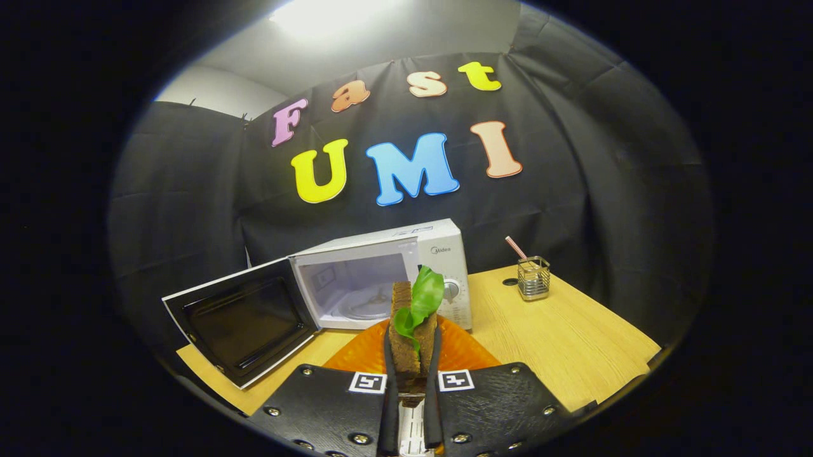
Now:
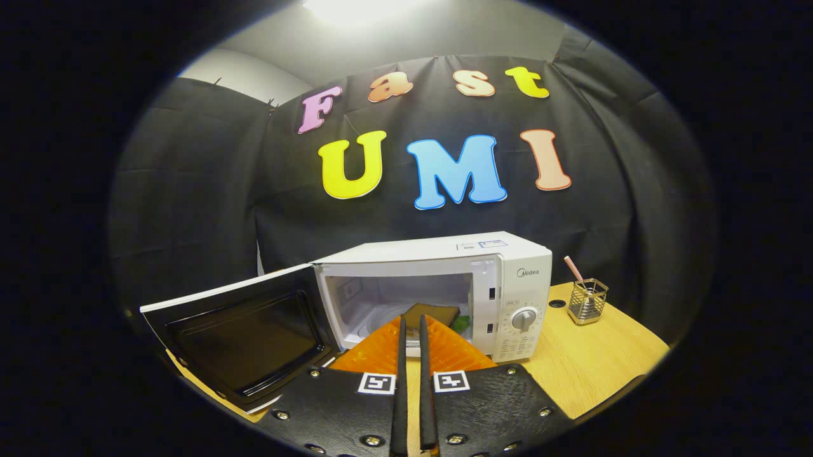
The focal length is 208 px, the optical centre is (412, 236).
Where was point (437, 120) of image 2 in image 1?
[393, 123]
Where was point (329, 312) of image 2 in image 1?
[305, 296]
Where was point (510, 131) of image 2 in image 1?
[462, 125]
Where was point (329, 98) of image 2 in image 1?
[296, 110]
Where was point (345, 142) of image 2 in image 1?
[313, 152]
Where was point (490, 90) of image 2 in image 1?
[442, 89]
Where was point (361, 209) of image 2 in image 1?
[332, 211]
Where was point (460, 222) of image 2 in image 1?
[418, 214]
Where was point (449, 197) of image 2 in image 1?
[406, 192]
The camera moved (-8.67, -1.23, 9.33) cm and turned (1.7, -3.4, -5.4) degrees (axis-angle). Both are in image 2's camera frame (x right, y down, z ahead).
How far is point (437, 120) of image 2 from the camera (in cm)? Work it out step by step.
Same point in image 1: (393, 123)
Lens distortion: too large to triangulate
Estimated depth ~ 67.6 cm
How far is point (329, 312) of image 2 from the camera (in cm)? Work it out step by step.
Same point in image 1: (305, 296)
Lens distortion: too large to triangulate
Estimated depth ~ 35.3 cm
